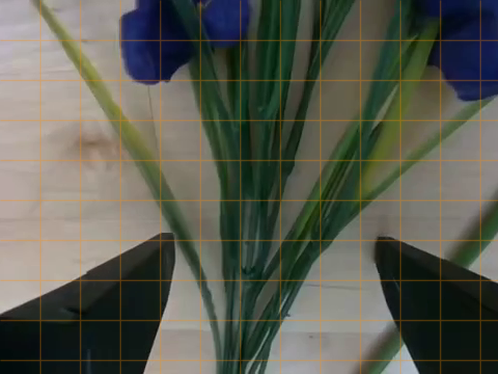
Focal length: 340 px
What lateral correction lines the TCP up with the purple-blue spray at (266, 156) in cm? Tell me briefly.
Estimate: 0.5 cm to the left.
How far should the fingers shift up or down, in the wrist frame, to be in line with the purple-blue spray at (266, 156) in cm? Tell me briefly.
3.0 cm up relative to the gripper axis.
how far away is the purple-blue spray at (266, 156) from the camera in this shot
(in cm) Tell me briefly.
Approximately 9.8 cm.
